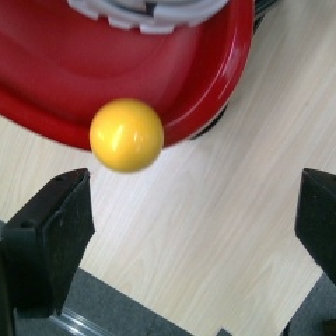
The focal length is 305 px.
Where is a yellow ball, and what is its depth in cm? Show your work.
Location: (126, 135)
Endpoints: (126, 98), (126, 172)
Apparent size = 172 - 98 = 74 px
True size ≈ 3.0 cm
Distance = focal length × true size / apparent size = 305 × 3.0 / 74 = 12.4 cm
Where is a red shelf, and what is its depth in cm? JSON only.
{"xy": [6, 63], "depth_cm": 13.2}
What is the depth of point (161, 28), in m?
0.15
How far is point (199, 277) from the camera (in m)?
0.49
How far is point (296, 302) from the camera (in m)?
0.47
